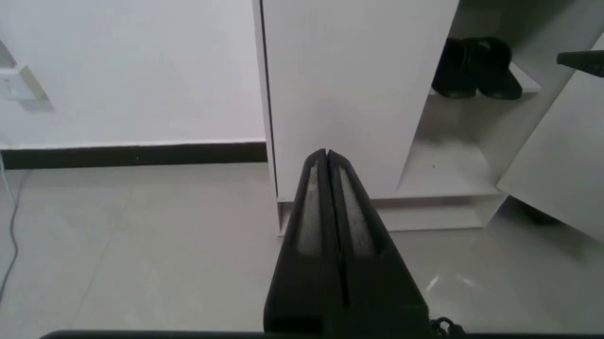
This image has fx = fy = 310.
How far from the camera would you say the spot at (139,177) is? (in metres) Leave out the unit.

0.676

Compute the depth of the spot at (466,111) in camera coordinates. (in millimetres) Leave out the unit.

631

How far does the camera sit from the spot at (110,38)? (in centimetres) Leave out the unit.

52.0

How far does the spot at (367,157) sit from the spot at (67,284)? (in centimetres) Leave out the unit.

55.6

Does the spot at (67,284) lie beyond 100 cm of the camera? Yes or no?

no

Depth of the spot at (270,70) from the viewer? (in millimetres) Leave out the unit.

346

